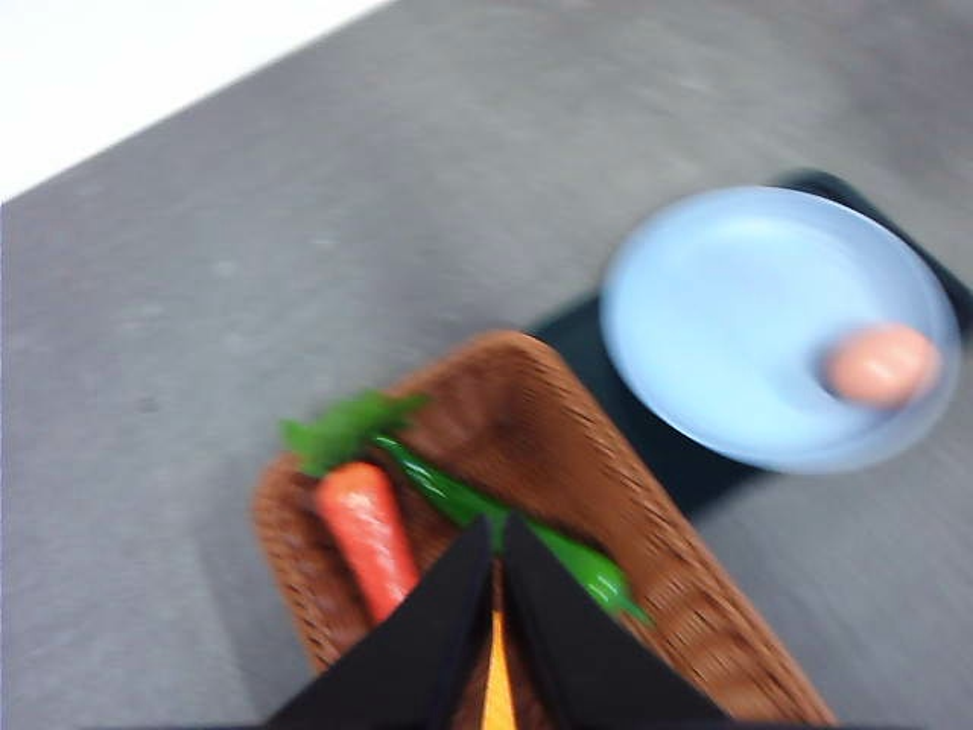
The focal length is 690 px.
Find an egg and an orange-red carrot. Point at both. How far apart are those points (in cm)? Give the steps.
Egg: pixel (887, 364), depth ≈ 41.4 cm
Orange-red carrot: pixel (356, 502), depth ≈ 37.8 cm
Offset in the image plane ≈ 31.8 cm
Depth offset = 41.4 − 37.8 = 3.6 cm
Straight-line distance = √(offset in the image plane² + depth offset²) = √(31.8² + 3.6²) = 32.0 cm
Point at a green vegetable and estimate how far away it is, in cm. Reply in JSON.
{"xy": [458, 501], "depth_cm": 40.3}
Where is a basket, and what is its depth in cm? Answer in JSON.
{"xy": [508, 422], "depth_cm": 45.4}
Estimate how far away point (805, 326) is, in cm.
46.7
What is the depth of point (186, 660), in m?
0.422
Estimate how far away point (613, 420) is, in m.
0.453
